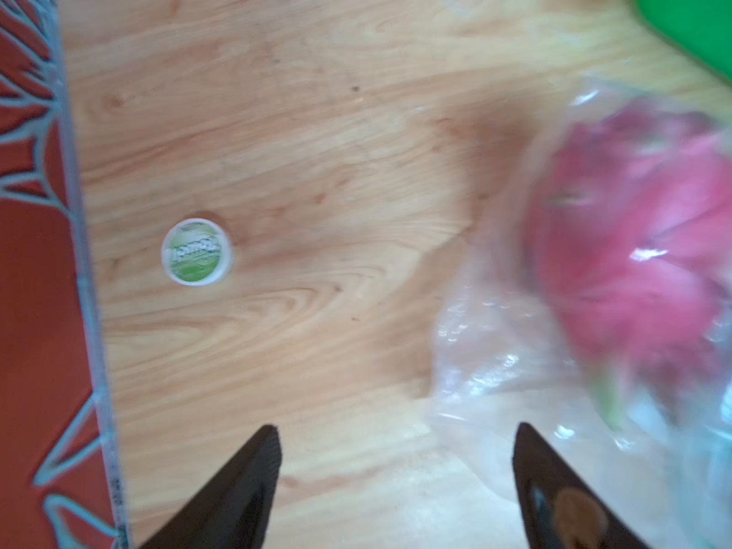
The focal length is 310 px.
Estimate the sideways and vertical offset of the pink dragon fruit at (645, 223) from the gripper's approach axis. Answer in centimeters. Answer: 10.3 centimeters to the right; 4.5 centimeters up
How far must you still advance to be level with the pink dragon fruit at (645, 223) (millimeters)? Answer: approx. 57 millimeters
